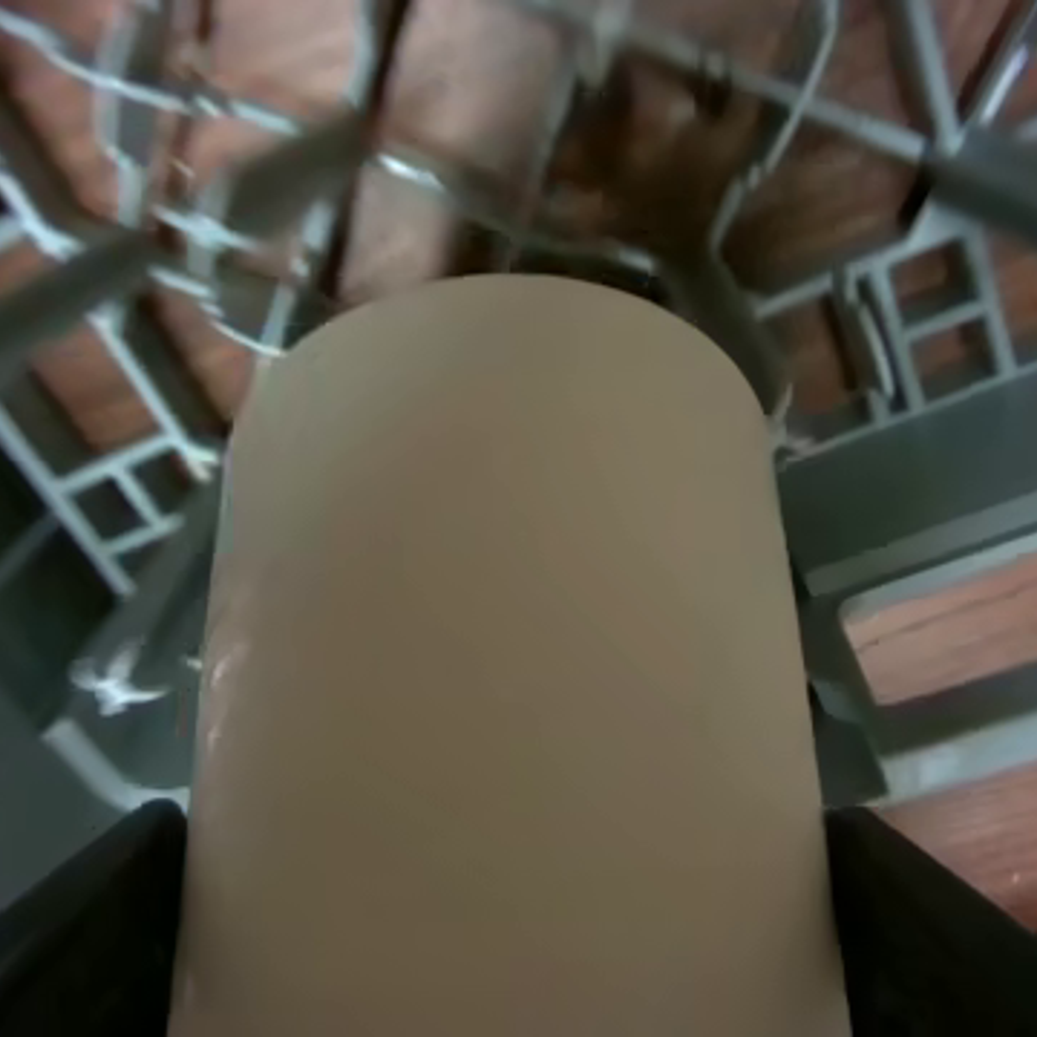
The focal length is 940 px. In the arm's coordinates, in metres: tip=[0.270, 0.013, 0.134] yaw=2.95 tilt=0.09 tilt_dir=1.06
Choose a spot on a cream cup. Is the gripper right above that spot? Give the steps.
Cream cup: pixel (496, 663)
Going straight down, the gripper lands at: (520, 387)
Error right in the picture: about 0.000 m
Error up in the picture: about 0.027 m (as if seen from straight overhead; perspective puts the point's pixel below the landing spot)
Picture right, in the arm's axes = (cos(yaw), sin(yaw)) = (cos(2.95), sin(2.95)) = (-0.982, 0.190)
Picture up, in the arm's axes = (-sin(yaw), cos(yaw)) = (-0.190, -0.982)
Move = error right * picture right + error up * picture up = 0.000 * (-0.982, 0.190) + 0.027 * (-0.190, -0.982) = (-0.005, -0.027) m
New position = tip + move = (0.270, 0.013) + (-0.005, -0.027) = (0.265, -0.014) m
Length of the move = sqrt((-0.005)^2 + (-0.027)^2) = 0.027 m
Lined up (within 0.02 m)? 0.027 >= 0.02, so no
